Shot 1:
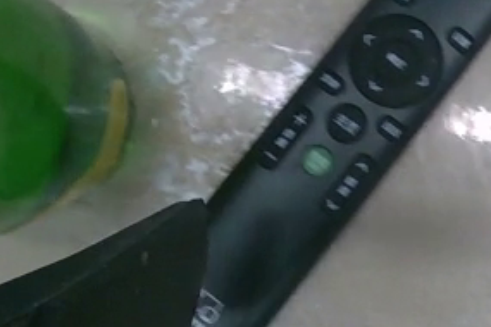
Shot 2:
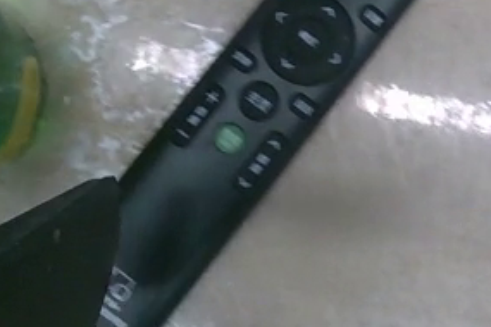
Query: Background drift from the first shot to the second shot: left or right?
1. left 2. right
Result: 1
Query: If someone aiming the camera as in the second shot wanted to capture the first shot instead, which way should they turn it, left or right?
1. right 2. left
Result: 2
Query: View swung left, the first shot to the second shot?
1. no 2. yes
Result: 1
